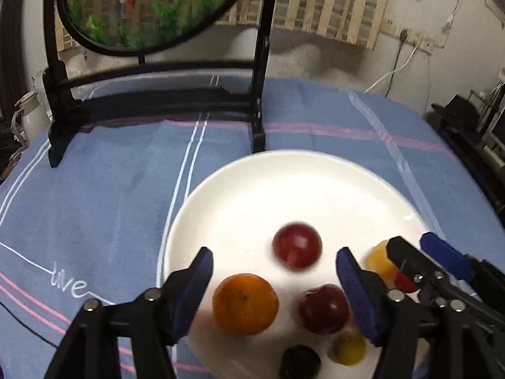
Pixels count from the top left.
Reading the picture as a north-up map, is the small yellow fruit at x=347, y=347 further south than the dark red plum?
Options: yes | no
yes
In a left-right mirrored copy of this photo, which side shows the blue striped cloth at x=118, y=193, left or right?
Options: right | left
right
